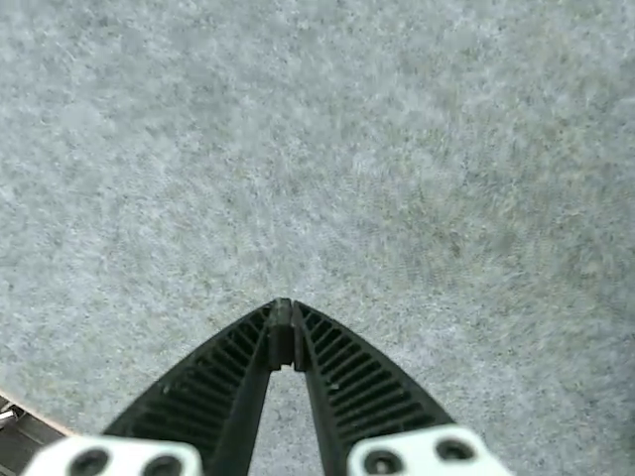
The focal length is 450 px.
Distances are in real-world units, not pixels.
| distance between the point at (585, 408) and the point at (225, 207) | 18.0 cm. |
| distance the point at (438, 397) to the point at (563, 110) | 12.8 cm. |
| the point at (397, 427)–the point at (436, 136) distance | 11.9 cm. |
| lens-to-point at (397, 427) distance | 8.1 cm. |
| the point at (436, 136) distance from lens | 17.0 cm. |
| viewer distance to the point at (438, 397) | 20.2 cm. |
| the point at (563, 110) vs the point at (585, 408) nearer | The point at (563, 110). |
